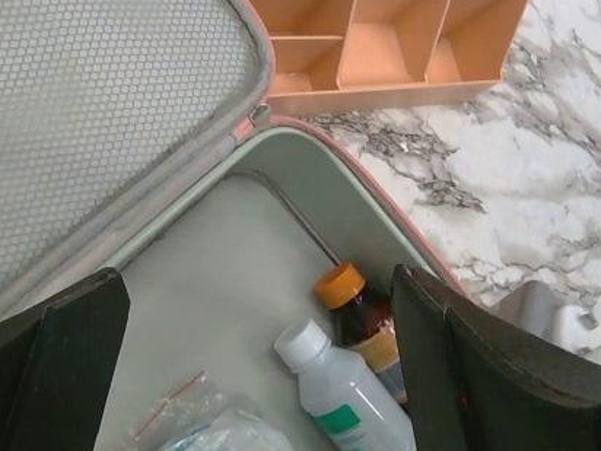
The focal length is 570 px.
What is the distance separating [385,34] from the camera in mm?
434

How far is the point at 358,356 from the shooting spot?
0.346m

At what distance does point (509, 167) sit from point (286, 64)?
23.4cm

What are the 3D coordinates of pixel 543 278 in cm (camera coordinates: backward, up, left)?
(-49.5, -4.5, -20.8)

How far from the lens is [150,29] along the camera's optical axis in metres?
0.265

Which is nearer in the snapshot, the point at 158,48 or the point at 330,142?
the point at 158,48

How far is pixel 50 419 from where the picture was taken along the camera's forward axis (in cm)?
9.9

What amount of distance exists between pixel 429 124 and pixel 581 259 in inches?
7.60

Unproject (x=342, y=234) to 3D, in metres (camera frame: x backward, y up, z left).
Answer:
(-0.363, -0.005, -0.026)

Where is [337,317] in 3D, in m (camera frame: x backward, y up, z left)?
(-0.366, -0.058, -0.023)

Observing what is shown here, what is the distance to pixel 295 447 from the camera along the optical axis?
1.157 feet

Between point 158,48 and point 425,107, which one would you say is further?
point 425,107

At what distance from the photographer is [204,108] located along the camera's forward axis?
27.2 centimetres

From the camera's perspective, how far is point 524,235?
0.495 metres

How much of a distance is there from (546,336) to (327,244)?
8.85 inches

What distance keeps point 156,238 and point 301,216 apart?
97mm

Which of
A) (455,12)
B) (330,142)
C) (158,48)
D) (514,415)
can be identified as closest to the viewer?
(514,415)

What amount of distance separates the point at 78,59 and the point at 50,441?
0.195 metres

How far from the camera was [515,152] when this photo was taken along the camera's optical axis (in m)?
0.514

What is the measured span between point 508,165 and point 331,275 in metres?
0.232

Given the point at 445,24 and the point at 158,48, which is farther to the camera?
the point at 445,24

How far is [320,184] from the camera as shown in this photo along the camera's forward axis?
0.344 m

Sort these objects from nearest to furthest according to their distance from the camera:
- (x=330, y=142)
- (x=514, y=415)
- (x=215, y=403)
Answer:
(x=514, y=415) < (x=330, y=142) < (x=215, y=403)
